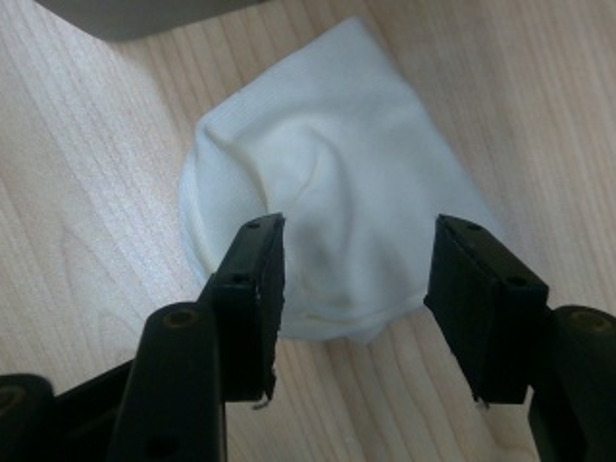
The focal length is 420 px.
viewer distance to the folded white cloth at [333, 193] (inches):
4.1
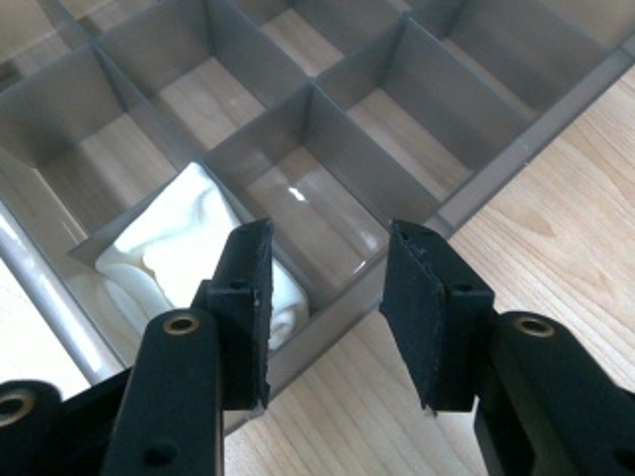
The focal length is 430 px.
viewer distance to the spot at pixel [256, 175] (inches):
8.5
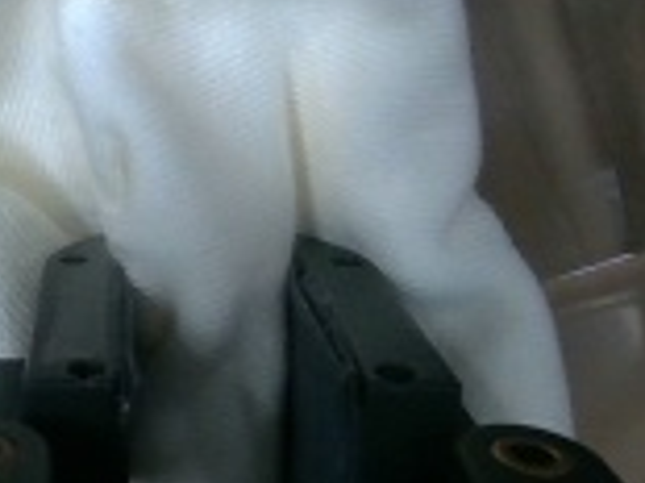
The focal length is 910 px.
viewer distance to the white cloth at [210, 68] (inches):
3.7
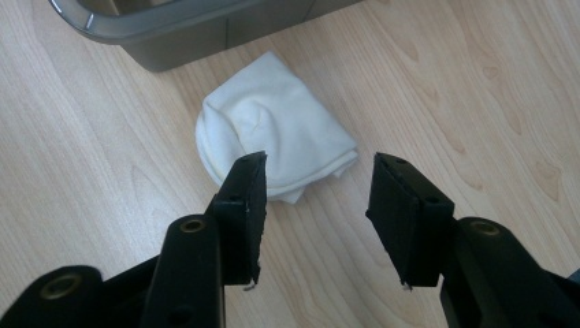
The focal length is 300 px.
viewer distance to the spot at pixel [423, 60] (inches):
9.3
